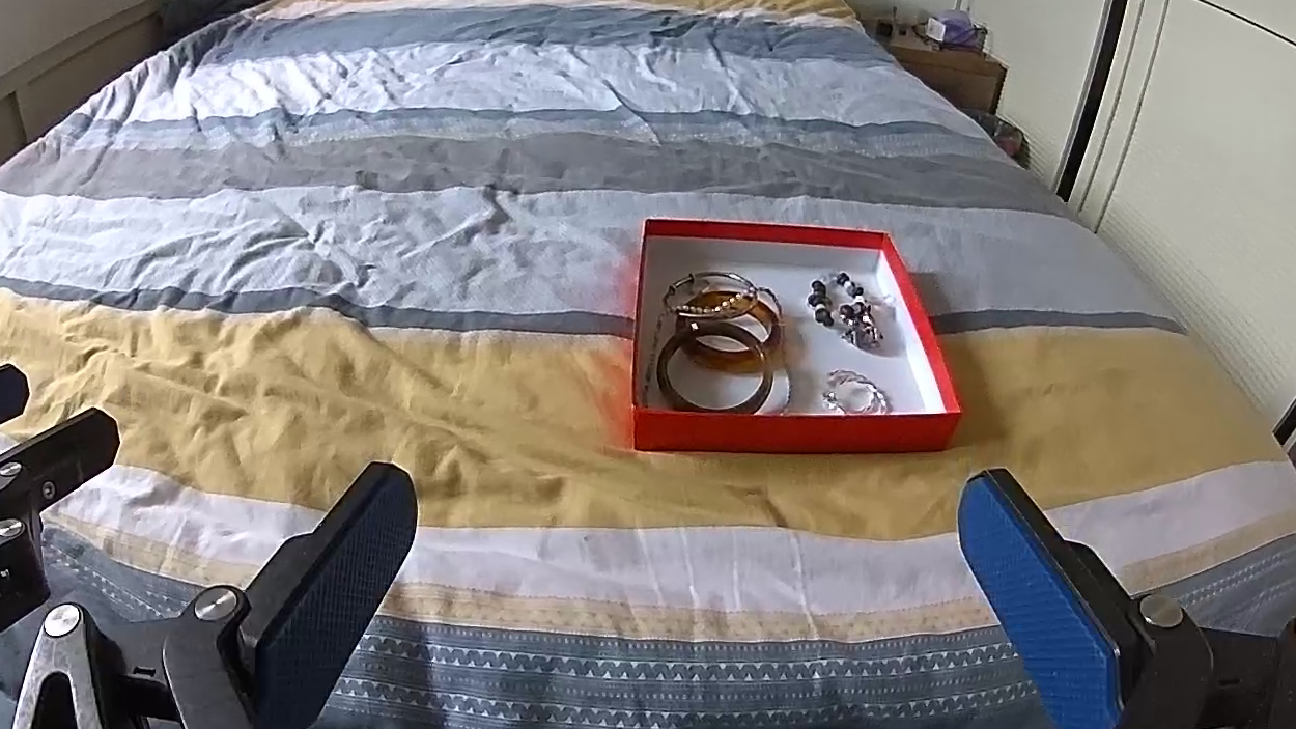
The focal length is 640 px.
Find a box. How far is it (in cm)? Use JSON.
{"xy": [780, 259], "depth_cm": 53.6}
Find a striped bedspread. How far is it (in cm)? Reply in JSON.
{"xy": [342, 231], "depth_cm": 53.5}
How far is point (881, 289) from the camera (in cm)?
52.2
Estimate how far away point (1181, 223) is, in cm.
109.2
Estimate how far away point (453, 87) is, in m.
0.883
